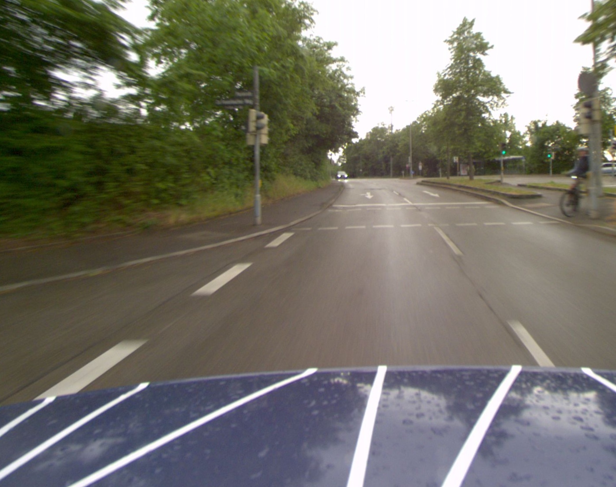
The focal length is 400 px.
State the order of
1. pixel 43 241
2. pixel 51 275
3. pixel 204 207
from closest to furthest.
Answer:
pixel 51 275
pixel 43 241
pixel 204 207

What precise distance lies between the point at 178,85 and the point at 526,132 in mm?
65007

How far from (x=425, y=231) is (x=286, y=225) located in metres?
3.92

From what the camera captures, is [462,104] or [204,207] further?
[462,104]

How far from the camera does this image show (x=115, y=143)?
9.35 meters

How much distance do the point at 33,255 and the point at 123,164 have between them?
2331 mm

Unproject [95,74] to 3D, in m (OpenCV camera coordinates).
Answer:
(-4.48, -3.69, 9.12)

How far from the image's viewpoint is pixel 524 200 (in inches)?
539

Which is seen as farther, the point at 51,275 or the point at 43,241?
the point at 43,241

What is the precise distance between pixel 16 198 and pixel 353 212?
905 centimetres

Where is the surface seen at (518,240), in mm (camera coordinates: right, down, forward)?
(4604, 3, 8074)

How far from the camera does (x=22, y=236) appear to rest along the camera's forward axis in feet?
27.9

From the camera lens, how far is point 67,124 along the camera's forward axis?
8.68m

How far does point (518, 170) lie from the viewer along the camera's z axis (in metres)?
54.3

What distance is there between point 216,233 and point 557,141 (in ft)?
171

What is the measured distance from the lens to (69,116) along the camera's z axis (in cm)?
848

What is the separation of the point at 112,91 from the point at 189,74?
2.21m

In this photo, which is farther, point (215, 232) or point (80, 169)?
point (215, 232)

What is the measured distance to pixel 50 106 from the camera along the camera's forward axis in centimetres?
857

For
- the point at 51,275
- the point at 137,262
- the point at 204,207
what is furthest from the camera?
the point at 204,207

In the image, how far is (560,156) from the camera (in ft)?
159

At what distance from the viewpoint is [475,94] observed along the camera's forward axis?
964 inches

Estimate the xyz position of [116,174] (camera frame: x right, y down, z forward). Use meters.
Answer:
(-4.00, -1.56, 9.44)
